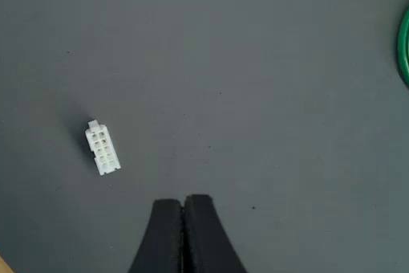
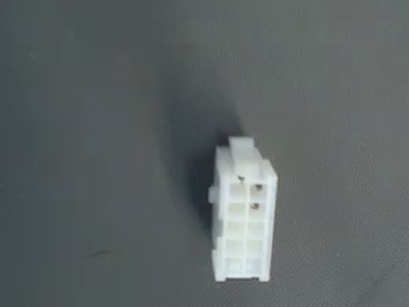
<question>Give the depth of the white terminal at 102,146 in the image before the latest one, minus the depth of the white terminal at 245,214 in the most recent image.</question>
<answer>8.7 centimetres</answer>
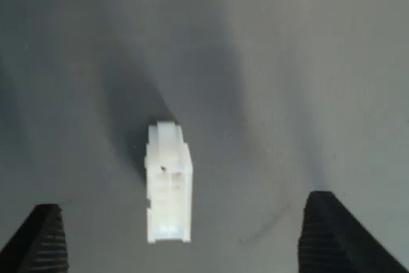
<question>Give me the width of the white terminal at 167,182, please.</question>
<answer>1.2 centimetres</answer>
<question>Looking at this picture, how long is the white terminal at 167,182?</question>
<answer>3.3 centimetres</answer>
